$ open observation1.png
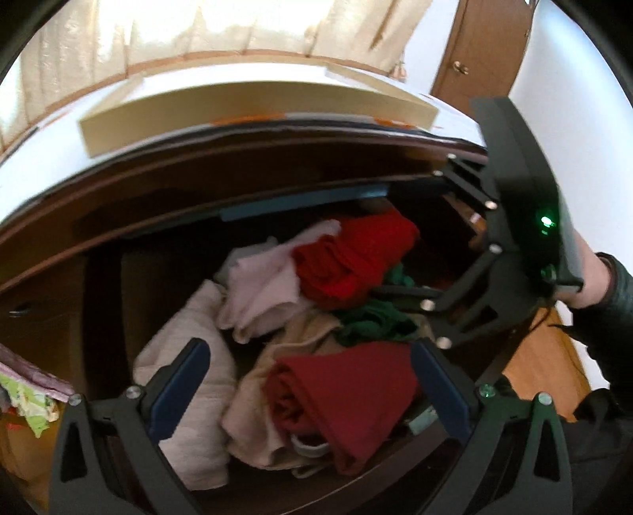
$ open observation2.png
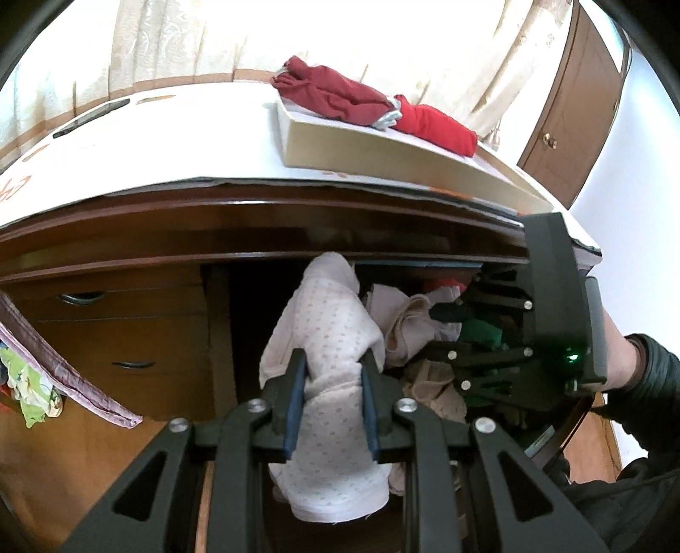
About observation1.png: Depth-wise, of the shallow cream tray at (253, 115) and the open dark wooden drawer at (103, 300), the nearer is the shallow cream tray.
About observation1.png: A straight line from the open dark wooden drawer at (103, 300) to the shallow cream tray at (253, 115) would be 19.4 cm long.
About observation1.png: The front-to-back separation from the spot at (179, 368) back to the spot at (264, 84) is 2.4 cm.
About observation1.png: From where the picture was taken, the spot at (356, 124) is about 14.3 cm away.
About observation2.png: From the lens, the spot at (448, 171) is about 15.9 cm away.
